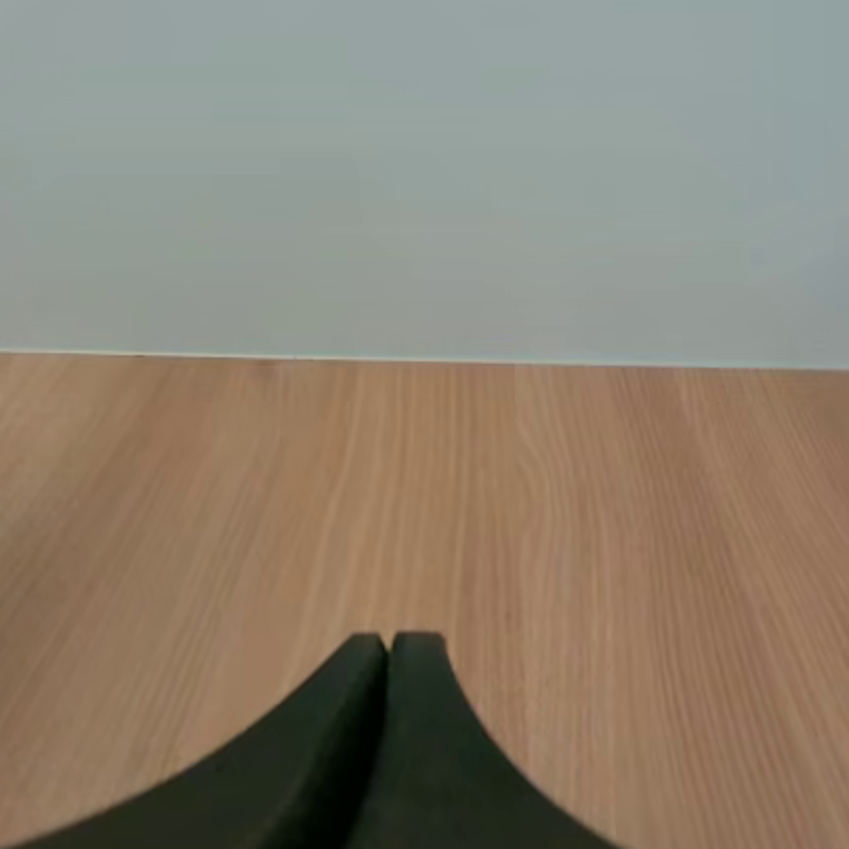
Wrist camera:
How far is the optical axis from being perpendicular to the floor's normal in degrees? 34 degrees.
